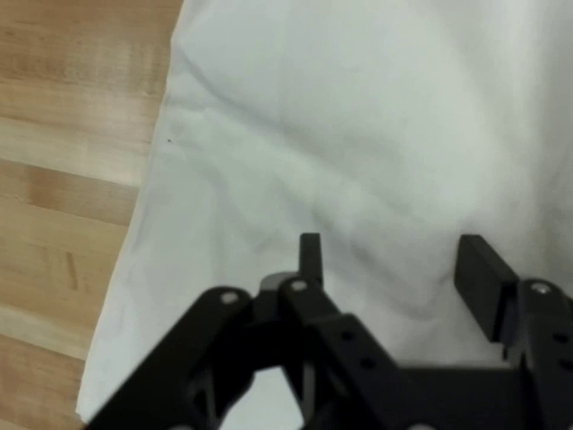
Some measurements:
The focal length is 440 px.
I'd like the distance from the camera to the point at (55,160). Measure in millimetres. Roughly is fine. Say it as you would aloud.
two hundred seventy-four millimetres

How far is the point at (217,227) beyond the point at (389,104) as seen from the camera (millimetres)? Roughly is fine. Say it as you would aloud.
forty-five millimetres

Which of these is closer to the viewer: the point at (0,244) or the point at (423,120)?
the point at (423,120)

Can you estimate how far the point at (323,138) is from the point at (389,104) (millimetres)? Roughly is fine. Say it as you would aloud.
thirty-two millimetres

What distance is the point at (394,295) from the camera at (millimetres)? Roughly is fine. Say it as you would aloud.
two hundred two millimetres

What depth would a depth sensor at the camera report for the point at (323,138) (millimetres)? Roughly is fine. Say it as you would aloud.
one hundred ninety-six millimetres

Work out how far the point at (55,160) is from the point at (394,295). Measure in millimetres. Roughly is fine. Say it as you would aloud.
two hundred fifteen millimetres

